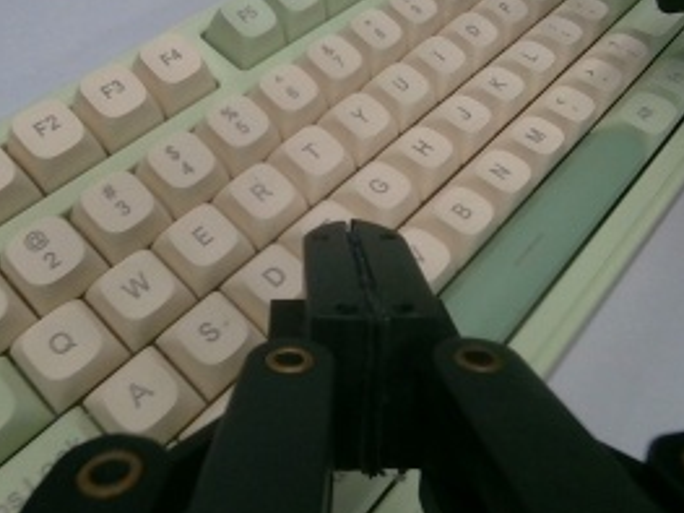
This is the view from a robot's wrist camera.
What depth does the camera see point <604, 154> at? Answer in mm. 166 mm
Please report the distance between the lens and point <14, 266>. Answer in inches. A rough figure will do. 4 in
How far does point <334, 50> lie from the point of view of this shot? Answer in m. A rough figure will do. 0.16 m
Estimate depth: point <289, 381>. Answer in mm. 66 mm
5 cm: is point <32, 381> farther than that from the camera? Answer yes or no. yes
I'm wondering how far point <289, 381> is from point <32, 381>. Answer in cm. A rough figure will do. 7 cm
